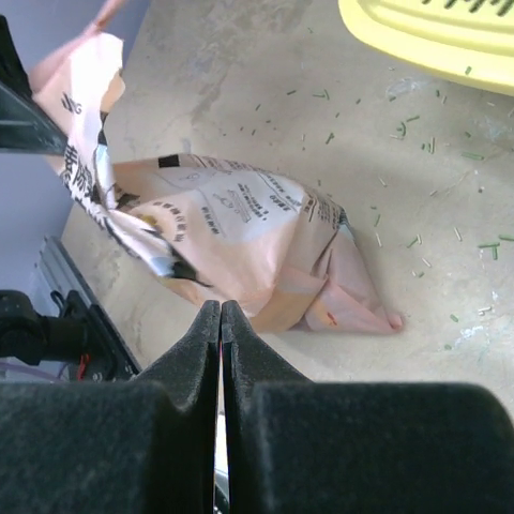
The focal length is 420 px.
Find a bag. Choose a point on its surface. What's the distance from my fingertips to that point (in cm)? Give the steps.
Where the fingertips would meet: at (221, 307), depth ≈ 15.0 cm
Bag: at (223, 229), depth ≈ 24.3 cm
Forward = object depth − fingertip depth = 24.3 − 15.0 = 9.3 cm
Right of the fingertips ≈ 0.0 cm
Down from the fingertips ≈ -3.5 cm
Straight-line distance = √(forward² + right² + down²) = √(9.3² + 0.0² + (-3.5)²) = 9.9 cm
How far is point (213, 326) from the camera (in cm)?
11.6
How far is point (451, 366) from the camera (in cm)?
25.9
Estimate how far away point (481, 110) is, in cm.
27.3
